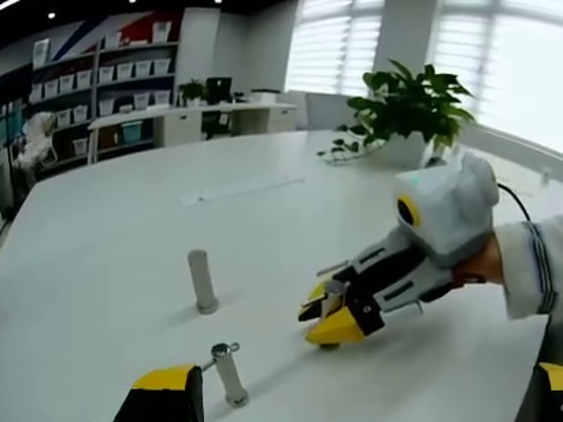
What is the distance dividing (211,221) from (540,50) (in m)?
2.600

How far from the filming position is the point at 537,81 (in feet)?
4.768

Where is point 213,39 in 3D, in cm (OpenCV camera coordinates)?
(-153.3, -327.3, 483.2)

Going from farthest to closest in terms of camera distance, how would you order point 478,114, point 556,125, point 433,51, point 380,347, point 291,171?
point 433,51 → point 478,114 → point 556,125 → point 291,171 → point 380,347

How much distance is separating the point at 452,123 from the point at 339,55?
2.987 m

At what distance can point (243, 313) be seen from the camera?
0.287 m

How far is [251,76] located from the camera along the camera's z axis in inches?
203.20

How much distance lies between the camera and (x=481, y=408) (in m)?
0.158

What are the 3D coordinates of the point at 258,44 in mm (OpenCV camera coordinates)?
(-632, -3108, 4862)

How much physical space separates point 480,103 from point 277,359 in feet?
8.487

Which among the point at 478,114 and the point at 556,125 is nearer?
the point at 556,125

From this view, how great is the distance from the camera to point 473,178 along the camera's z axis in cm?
16.3

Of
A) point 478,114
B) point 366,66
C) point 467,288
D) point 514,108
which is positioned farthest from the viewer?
point 366,66

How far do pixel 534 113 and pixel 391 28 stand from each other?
5.644 feet

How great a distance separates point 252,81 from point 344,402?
563.7cm

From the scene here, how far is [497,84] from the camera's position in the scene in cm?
175.3

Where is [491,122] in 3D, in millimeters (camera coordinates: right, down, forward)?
(1671, -808, 1885)

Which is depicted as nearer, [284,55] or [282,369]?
[282,369]

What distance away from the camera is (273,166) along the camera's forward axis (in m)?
0.782

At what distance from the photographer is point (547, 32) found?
1.244 metres

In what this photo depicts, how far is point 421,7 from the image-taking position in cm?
214.4

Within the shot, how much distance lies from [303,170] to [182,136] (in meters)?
2.369

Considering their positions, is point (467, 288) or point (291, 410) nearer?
point (291, 410)
